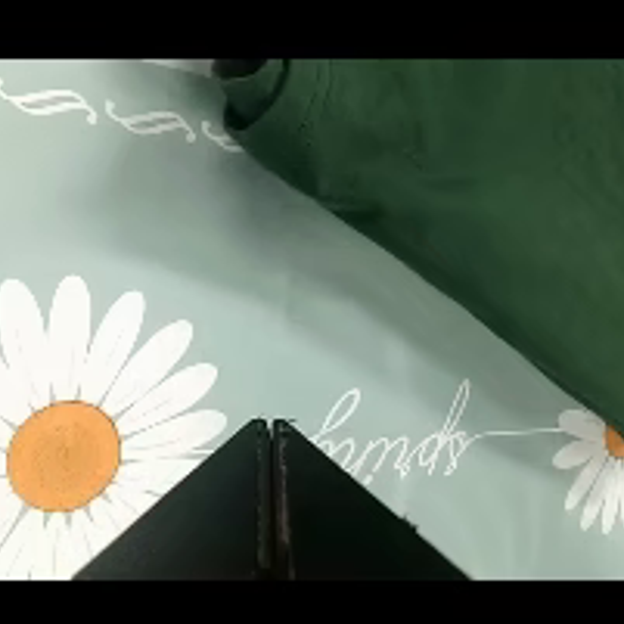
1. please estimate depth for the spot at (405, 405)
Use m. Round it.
Around 0.33 meters.
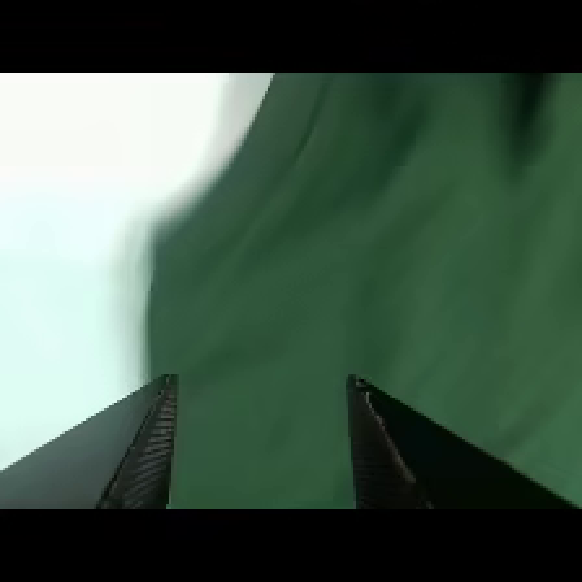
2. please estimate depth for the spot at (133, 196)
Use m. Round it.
Around 0.21 meters.
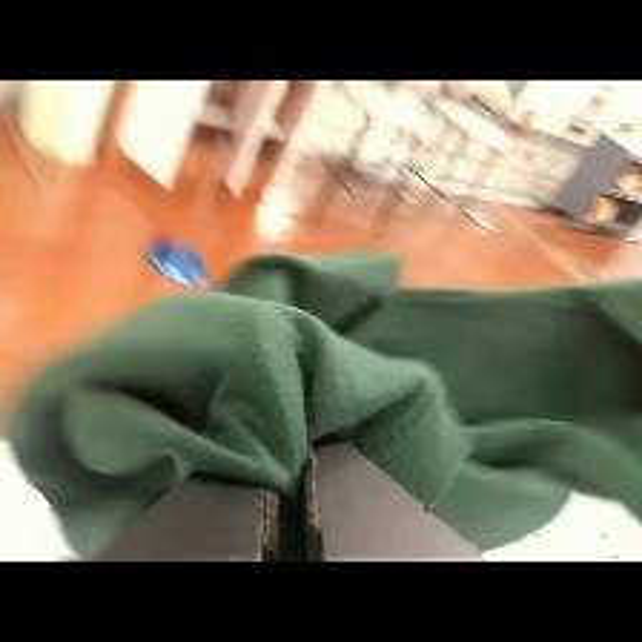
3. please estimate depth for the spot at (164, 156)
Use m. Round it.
Around 1.32 meters.
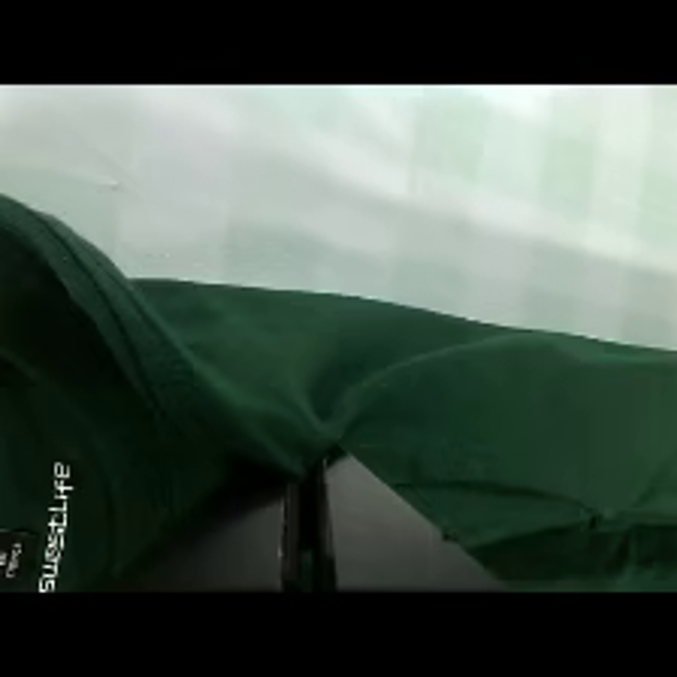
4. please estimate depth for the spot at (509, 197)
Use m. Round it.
Around 0.33 meters.
